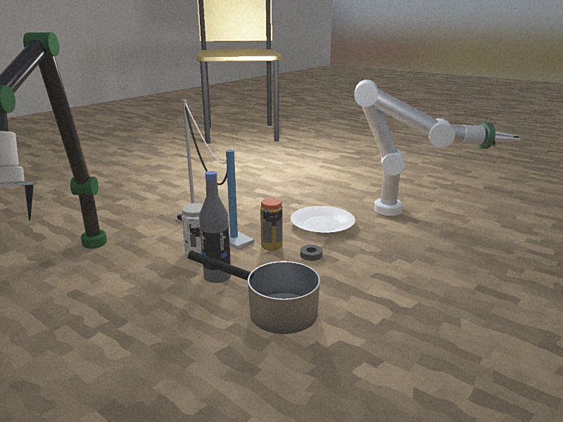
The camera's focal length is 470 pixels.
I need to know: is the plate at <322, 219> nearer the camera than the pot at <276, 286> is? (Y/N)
N.
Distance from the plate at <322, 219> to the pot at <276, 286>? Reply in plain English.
Just about 0.49 m.
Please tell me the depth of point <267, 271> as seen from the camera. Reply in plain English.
1.18 m.
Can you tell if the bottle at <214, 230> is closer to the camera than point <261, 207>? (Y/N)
Y.
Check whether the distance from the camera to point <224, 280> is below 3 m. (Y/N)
Y.
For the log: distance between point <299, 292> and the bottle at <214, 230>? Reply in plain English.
Estimated: 0.27 m.
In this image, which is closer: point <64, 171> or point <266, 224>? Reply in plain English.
Point <266, 224> is the nearer one.
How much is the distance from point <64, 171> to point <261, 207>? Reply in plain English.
Estimated: 1.20 m.
